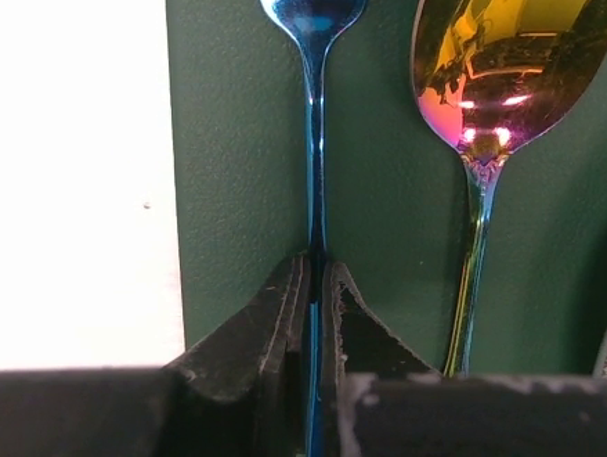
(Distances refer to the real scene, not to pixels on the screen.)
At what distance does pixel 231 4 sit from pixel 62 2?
37 mm

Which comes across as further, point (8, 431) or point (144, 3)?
point (144, 3)

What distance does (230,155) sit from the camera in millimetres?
136

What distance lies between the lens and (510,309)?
0.154 metres

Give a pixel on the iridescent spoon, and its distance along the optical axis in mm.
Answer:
[521, 11], 96 mm

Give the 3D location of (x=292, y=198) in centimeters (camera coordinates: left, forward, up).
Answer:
(0.3, 14.1, 0.8)

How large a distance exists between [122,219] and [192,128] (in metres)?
0.033

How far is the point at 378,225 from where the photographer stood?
0.470ft

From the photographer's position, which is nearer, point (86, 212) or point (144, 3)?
point (144, 3)

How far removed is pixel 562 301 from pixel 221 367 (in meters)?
0.114

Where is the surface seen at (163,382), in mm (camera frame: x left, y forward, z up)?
(9, 36, -10)

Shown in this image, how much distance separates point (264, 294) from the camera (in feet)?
0.369

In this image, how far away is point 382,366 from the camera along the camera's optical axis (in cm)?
7.7

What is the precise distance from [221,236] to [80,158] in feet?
0.132

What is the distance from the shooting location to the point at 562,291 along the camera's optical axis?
150 mm

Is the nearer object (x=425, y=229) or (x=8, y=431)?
(x=8, y=431)

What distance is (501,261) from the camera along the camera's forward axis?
0.146 m

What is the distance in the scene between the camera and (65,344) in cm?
16.9
